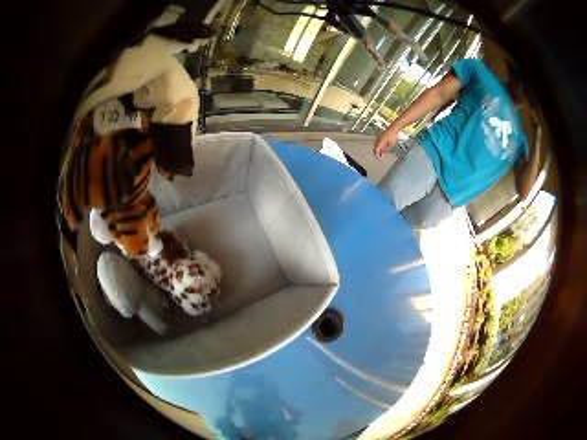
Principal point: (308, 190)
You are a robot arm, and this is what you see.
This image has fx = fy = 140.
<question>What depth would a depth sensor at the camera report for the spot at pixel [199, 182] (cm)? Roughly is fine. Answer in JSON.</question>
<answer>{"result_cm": 19}</answer>
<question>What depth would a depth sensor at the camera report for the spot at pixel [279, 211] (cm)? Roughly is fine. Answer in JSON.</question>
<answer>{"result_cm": 19}</answer>
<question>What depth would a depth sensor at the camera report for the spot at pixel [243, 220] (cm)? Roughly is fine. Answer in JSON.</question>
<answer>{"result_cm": 26}</answer>
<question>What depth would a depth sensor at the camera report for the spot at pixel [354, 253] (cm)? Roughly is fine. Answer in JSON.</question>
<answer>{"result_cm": 33}</answer>
